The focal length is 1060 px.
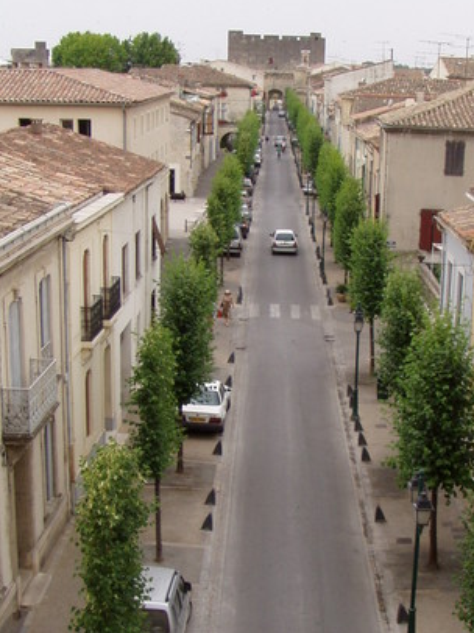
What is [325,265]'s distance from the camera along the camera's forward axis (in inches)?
2296

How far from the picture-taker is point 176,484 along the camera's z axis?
27.6 metres

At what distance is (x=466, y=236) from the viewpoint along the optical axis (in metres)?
28.0

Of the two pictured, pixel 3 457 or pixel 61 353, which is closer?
pixel 3 457

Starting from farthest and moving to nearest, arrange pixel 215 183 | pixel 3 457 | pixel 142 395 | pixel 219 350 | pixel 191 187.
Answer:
pixel 191 187 > pixel 215 183 > pixel 219 350 > pixel 142 395 > pixel 3 457

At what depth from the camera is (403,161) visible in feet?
160

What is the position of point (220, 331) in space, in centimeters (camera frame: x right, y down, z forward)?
(-68, 62, 4421)

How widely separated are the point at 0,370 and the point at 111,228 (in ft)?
36.7

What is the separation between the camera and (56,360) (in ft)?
76.6

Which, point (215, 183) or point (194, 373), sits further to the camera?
point (215, 183)

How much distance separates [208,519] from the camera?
2457cm

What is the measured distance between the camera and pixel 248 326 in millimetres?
45216

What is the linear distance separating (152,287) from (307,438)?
10.4m

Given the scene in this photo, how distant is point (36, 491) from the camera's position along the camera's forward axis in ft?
71.9

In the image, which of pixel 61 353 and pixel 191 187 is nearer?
pixel 61 353

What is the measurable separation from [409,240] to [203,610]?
3228 cm

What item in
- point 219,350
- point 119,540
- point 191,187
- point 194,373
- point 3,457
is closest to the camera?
point 119,540

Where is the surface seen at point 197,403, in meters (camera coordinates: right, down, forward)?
(-1.19, 2.58, 31.65)

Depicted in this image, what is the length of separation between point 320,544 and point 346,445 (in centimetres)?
693

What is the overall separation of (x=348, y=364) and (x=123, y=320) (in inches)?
421

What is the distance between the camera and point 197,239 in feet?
148

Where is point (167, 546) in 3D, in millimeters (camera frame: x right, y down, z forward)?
(-1572, 5198, 23843)

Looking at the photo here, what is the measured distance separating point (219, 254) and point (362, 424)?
18078 millimetres
